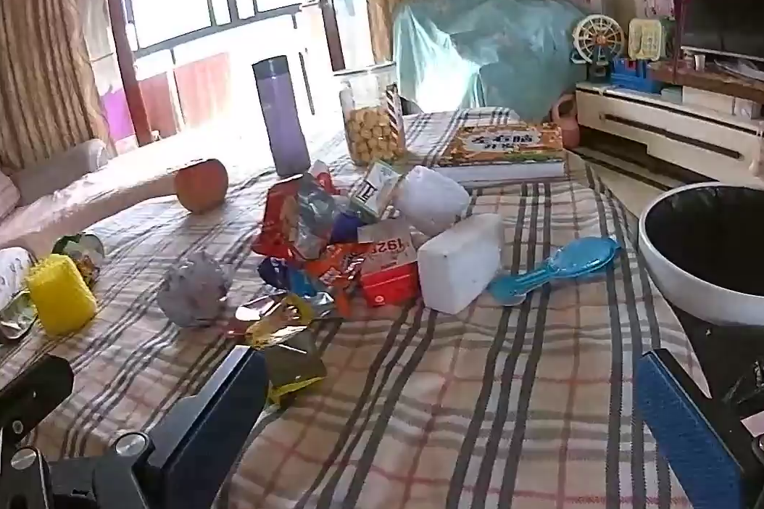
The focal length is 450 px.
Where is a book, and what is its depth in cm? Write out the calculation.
Pixel: (493, 154)
Edge pixels: (439, 158), (563, 150)
Size in pixels = √((563 − 439)² + (158 − 150)²) = 124 px
Physical size ≈ 15.9 cm
Depth = focal length × physical size ÷ size in pixels = 450 × 15.9 ÷ 124 = 57.7 cm
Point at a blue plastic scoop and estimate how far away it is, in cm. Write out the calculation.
Pixel: (585, 256)
Edge pixels: (492, 294), (618, 243)
Size in pixels = √((618 − 492)² + (294 − 243)²) = 136 px
Physical size ≈ 10.8 cm
Depth = focal length × physical size ÷ size in pixels = 450 × 10.8 ÷ 136 = 35.7 cm
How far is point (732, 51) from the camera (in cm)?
133.9
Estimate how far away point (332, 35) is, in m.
2.591
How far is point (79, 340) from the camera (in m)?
0.337
